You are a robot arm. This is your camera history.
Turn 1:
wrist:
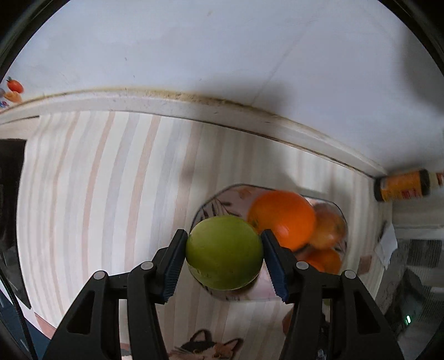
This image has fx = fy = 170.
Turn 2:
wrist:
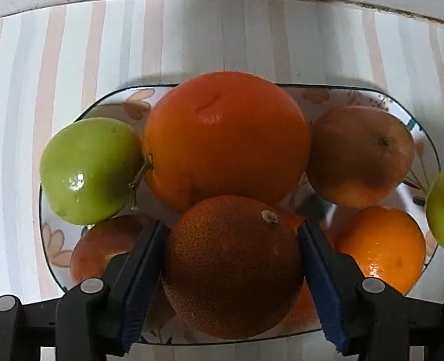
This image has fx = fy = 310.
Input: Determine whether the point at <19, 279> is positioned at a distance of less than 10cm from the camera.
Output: no
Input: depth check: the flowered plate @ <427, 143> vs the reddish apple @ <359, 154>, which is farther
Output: It would be the flowered plate.
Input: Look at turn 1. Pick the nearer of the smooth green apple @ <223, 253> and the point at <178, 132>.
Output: The smooth green apple @ <223, 253>.
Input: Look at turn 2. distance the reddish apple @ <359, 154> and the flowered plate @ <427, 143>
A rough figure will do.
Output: Estimated: 9cm.
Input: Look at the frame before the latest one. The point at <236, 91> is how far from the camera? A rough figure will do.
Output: It's roughly 18cm from the lens.
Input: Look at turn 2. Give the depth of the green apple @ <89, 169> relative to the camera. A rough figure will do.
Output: The camera is 13cm from the green apple @ <89, 169>.
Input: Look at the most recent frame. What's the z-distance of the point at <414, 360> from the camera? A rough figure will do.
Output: Estimated at 21cm.
